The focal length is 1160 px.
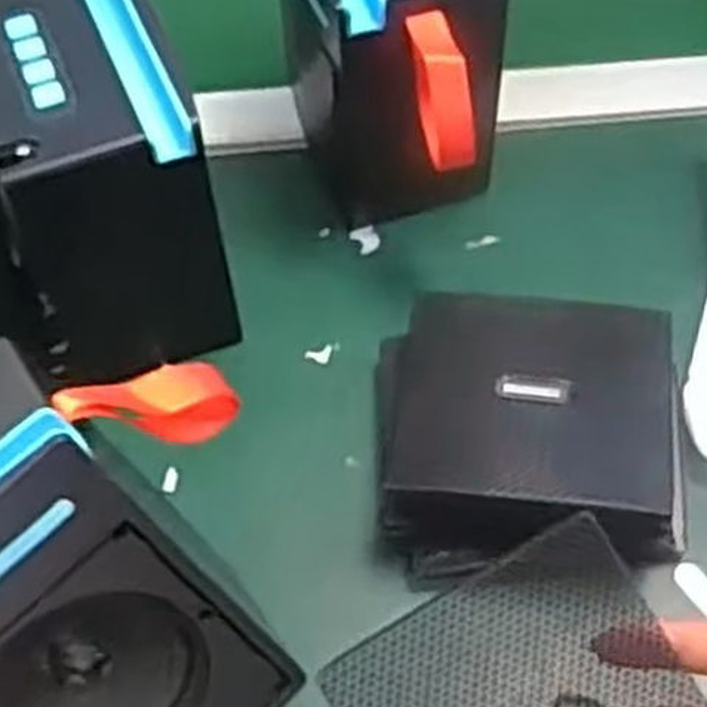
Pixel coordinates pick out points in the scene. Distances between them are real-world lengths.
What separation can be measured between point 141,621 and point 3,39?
238 millimetres

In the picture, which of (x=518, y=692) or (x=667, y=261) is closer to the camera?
(x=518, y=692)

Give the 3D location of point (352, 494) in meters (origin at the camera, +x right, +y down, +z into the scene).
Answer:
(-0.001, 0.063, 0.520)

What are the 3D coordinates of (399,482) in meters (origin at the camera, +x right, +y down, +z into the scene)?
(0.019, 0.053, 0.471)

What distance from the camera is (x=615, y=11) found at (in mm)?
1152

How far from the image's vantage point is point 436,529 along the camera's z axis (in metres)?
0.47

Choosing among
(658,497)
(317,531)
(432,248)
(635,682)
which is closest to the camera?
(635,682)

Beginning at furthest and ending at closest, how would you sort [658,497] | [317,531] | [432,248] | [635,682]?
[432,248], [317,531], [658,497], [635,682]

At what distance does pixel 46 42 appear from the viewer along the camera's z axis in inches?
18.50

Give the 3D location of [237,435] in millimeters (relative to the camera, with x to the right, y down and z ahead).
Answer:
(-53, 37, 531)

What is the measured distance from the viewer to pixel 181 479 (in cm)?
51.7

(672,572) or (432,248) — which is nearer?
(672,572)

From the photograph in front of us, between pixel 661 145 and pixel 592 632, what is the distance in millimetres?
311

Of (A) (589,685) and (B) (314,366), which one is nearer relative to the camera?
(A) (589,685)

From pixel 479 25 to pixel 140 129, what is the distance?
0.16m

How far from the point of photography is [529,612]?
36.1 centimetres

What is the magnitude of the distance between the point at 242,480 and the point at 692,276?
0.23 m

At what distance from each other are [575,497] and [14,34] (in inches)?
11.32

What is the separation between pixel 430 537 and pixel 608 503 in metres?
0.07

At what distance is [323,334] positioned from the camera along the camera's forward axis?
55.5 cm

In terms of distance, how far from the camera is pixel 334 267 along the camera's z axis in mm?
575

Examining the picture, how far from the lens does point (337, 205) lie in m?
0.60

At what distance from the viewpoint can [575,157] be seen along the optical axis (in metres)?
0.60
